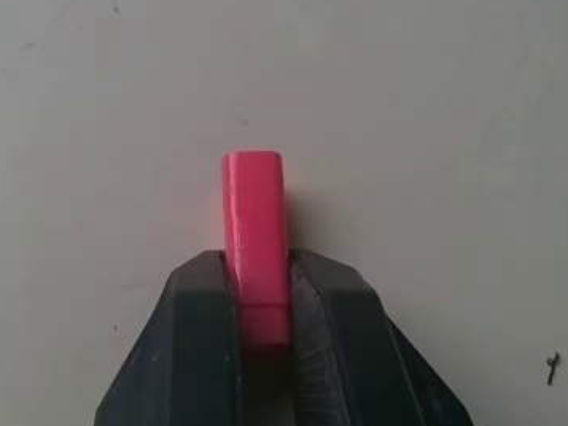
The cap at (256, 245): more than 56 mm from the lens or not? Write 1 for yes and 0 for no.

1

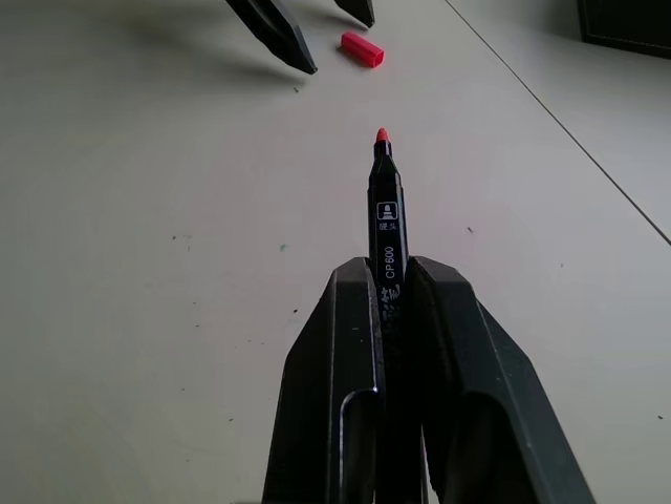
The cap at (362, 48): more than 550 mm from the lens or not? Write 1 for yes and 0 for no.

0

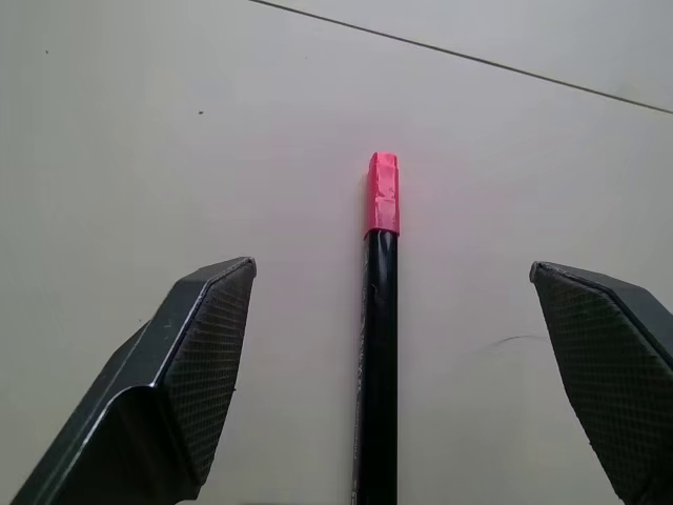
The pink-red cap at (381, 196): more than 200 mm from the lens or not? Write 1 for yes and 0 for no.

0

